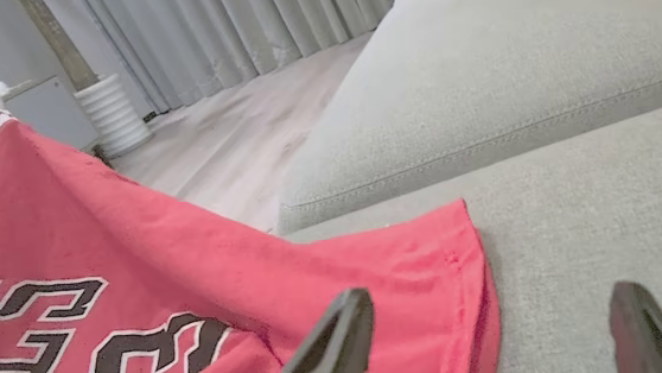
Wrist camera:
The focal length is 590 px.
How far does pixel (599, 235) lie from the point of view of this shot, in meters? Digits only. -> 0.242
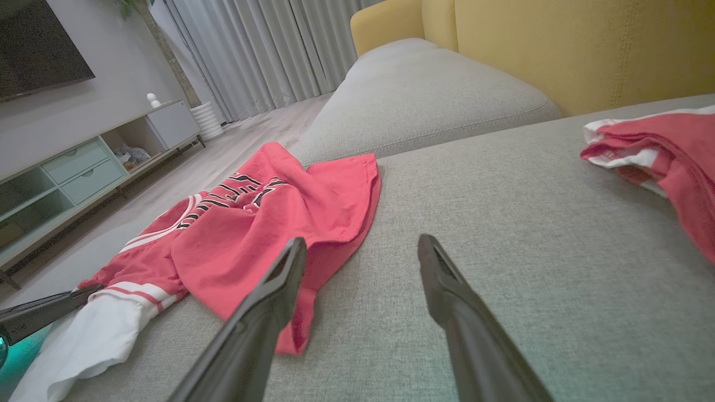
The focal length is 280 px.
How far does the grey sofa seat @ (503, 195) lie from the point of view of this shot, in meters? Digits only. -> 0.223
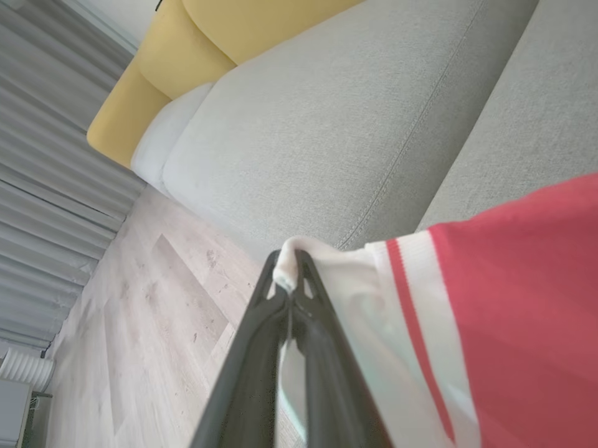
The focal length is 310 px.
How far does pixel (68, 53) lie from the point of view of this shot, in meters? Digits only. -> 2.507
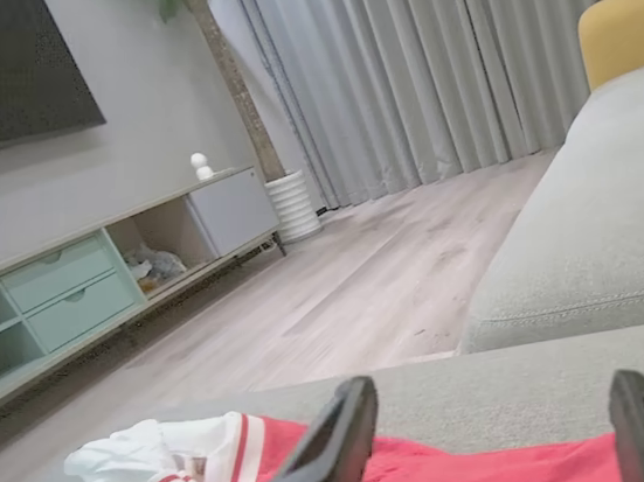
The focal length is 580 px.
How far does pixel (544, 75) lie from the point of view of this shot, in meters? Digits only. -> 3.344
